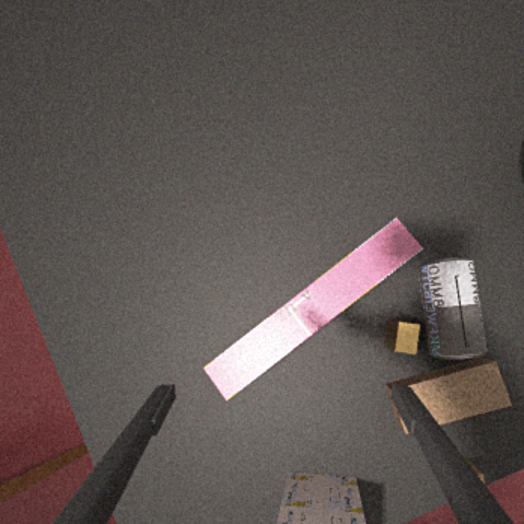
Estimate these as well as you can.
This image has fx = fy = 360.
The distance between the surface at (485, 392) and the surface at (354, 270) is 242 mm.
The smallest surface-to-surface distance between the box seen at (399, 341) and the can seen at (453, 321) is 18 mm.
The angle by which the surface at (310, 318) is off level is 0°.
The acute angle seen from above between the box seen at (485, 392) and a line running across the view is 16°.
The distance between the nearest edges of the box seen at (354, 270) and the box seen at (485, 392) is 116 mm.
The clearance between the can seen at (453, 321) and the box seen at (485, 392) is 10 mm.
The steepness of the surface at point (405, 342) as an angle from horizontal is 0°.
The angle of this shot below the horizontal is 77°.
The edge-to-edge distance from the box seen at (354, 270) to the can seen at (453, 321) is 29 mm.
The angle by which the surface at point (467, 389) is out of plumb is 90°.
